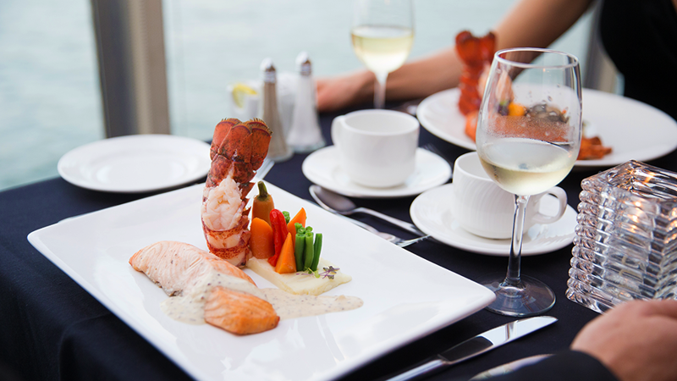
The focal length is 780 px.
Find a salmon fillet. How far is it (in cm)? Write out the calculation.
Pixel: (194, 276)
Opposite edges: (141, 249), (275, 325)
Size in pixels = √((275 − 141)² + (325 − 249)²) = 154 px
True size ≈ 12.1 cm
Distance = focal length × true size / size in pixels = 780 × 12.1 / 154 = 61.3 cm
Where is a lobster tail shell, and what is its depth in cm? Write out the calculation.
Pixel: (241, 169)
Opposite edges: (226, 259), (241, 122)
Size in pixels = √((241 − 226)² + (259 − 122)²) = 138 px
True size ≈ 11.7 cm
Distance = focal length × true size / size in pixels = 780 × 11.7 / 138 = 66.1 cm
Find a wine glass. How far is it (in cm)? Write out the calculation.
Pixel: (529, 150)
Opposite edges: (514, 315), (536, 48)
Size in pixels = √((536 − 514)² + (315 − 48)²) = 268 px
True size ≈ 20.5 cm
Distance = focal length × true size / size in pixels = 780 × 20.5 / 268 = 59.7 cm
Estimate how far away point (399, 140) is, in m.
0.827
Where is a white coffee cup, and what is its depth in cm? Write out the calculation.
Pixel: (492, 201)
Opposite edges: (453, 189), (557, 220)
Size in pixels = √((557 − 453)² + (220 − 189)²) = 109 px
True size ≈ 9.9 cm
Distance = focal length × true size / size in pixels = 780 × 9.9 / 109 = 70.8 cm
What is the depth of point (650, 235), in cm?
58.6
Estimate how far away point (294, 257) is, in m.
0.655
